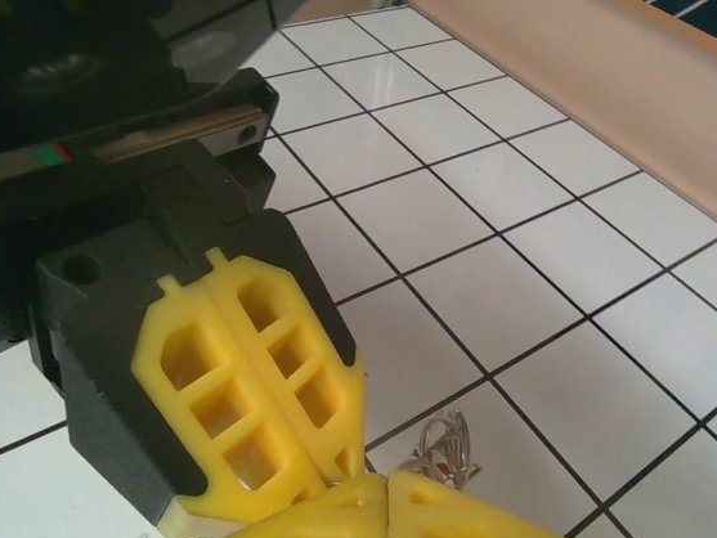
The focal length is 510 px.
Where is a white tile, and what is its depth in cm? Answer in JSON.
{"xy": [610, 421], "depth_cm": 32.1}
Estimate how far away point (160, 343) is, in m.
0.090
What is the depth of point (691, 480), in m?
0.301
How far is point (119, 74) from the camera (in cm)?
7.1
